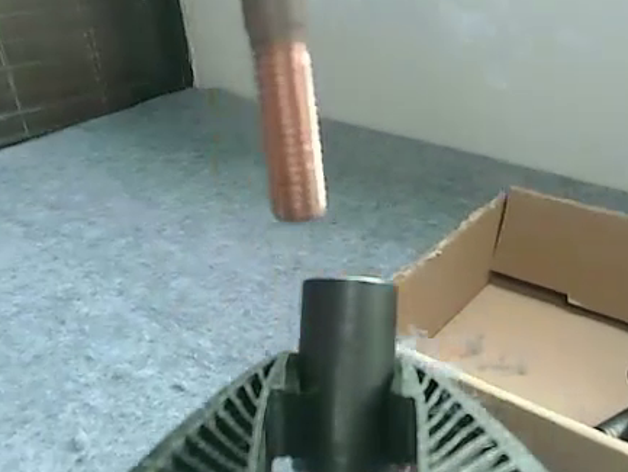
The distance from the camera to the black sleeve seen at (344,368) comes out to 11.3 cm.
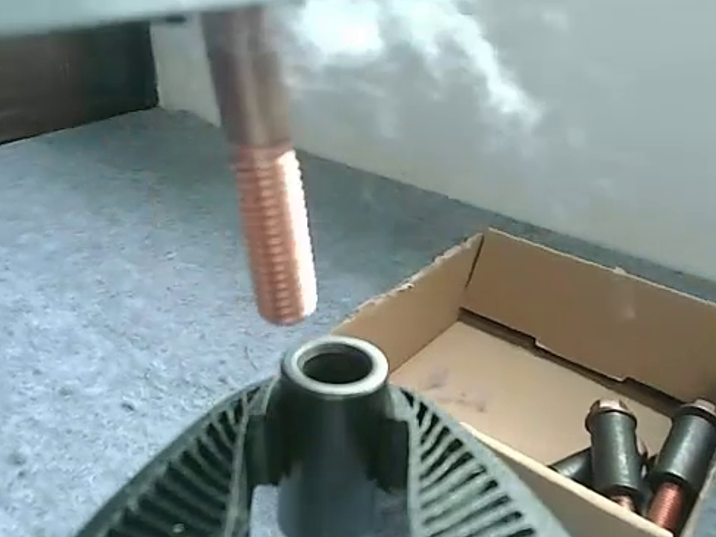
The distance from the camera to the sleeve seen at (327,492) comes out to 11.6 cm.
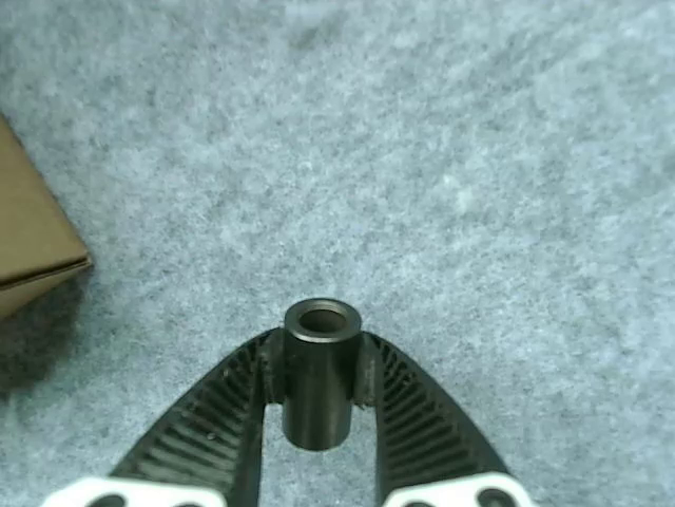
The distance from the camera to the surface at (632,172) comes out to 12.8 cm.
